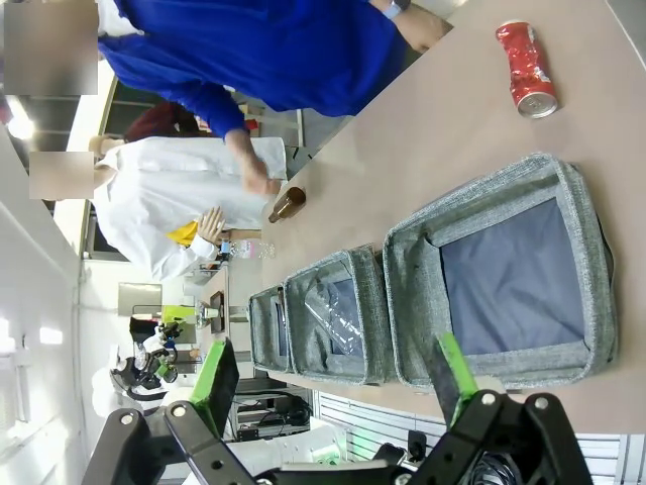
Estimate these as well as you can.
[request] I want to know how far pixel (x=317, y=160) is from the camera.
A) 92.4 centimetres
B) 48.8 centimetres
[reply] A
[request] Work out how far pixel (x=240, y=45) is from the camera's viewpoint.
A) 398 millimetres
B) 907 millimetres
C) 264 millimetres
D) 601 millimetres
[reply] D
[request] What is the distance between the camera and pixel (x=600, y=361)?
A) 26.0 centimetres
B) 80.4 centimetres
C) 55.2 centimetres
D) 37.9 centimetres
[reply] A
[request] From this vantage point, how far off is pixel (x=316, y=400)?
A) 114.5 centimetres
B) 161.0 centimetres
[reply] A
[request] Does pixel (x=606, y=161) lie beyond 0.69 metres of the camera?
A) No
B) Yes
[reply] A
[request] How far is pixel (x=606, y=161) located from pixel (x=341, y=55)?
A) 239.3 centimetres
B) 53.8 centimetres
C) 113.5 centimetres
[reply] B
